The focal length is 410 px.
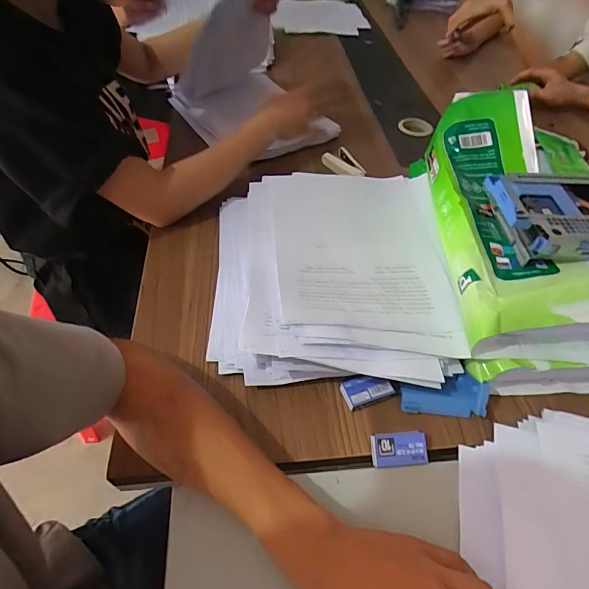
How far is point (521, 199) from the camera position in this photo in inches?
17.97

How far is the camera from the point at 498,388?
0.464 meters

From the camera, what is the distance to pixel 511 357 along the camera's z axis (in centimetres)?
42.5

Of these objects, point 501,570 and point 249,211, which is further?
point 249,211

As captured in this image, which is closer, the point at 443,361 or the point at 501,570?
the point at 501,570

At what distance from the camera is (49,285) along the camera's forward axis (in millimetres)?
743

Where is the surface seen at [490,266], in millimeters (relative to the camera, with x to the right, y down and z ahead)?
(210, -30, 437)

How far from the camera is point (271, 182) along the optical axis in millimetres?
641

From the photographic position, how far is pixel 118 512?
0.556 m

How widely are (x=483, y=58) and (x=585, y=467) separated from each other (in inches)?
53.59

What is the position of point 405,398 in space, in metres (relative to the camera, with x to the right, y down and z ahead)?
(0.119, 0.111, 0.434)

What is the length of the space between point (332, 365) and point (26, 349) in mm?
261

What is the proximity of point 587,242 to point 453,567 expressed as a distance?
1.092 ft

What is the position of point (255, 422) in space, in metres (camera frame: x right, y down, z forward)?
(-0.041, 0.131, 0.417)

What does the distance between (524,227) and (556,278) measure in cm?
6.4

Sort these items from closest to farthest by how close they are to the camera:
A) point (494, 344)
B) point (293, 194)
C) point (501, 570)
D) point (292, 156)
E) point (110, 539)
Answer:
point (501, 570), point (494, 344), point (110, 539), point (293, 194), point (292, 156)

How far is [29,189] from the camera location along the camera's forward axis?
1.654 feet

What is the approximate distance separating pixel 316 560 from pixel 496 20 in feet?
4.323

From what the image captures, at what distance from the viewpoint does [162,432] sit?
13.77 inches

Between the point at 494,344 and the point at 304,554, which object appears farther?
the point at 494,344

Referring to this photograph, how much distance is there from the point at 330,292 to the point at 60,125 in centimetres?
36.5

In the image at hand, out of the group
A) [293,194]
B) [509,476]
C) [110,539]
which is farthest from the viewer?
[293,194]

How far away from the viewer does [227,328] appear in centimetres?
45.7
